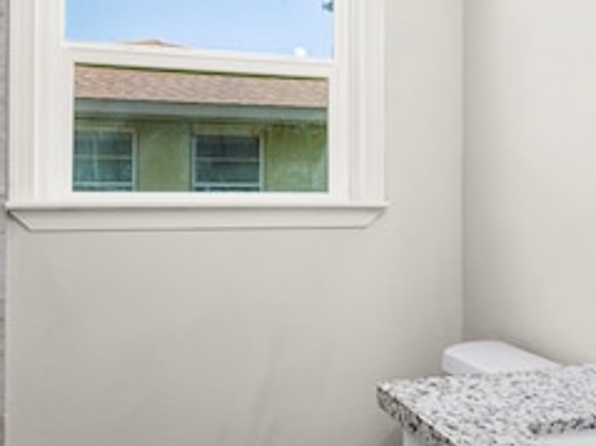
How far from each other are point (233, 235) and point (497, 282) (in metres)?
0.79

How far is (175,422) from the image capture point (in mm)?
1783

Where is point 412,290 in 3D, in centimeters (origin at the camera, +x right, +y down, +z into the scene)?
(36, 21, 198)

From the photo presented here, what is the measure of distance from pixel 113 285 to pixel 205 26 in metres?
0.82

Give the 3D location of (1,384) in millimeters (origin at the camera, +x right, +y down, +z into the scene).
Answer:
(-787, 427, 1662)

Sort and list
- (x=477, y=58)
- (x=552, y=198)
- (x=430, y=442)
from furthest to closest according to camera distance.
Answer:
(x=477, y=58) > (x=552, y=198) > (x=430, y=442)

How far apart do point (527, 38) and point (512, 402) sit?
1155 mm

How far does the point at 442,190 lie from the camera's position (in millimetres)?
2004

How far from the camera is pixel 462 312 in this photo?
2.03 meters

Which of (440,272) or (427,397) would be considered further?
(440,272)

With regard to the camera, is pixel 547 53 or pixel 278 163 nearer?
pixel 547 53

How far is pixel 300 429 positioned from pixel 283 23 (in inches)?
49.3

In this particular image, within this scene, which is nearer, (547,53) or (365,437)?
(547,53)

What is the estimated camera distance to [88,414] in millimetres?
1720

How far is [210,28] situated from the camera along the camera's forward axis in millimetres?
1876

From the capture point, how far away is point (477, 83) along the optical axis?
1.94 meters

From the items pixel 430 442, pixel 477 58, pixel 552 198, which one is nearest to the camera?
pixel 430 442

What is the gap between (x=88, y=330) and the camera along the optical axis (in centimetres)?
171

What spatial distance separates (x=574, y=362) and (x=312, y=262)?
2.47 ft

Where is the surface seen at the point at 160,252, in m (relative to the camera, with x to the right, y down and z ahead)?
(-0.39, 0.08, 1.76)

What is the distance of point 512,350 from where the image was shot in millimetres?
1699

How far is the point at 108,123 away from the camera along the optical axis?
1.81 metres

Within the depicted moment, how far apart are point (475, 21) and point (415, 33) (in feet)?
0.62
